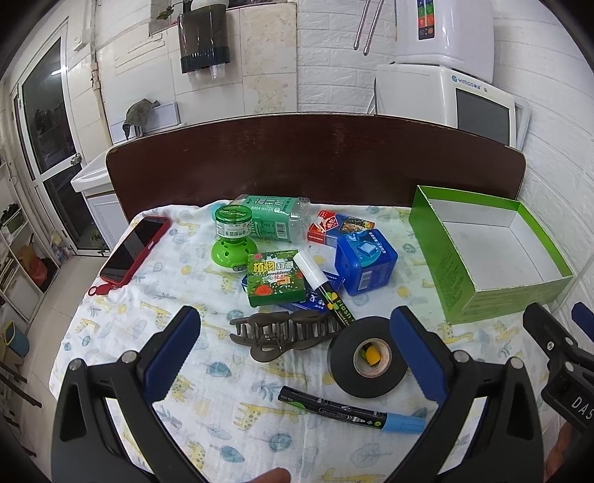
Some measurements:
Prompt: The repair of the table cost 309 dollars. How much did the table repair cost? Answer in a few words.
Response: 309 dollars

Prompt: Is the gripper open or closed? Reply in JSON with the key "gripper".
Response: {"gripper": "open"}

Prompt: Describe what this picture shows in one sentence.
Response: Black gripper arms with blue pads reach over a table with a patterned white cloth, which holds a phone, markers, a roll of tape, a hair clip, small packages, a bottle and an open box.

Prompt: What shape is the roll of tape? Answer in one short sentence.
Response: It is round, like a ring.

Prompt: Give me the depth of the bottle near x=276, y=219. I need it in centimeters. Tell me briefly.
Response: That's 30.2 cm.

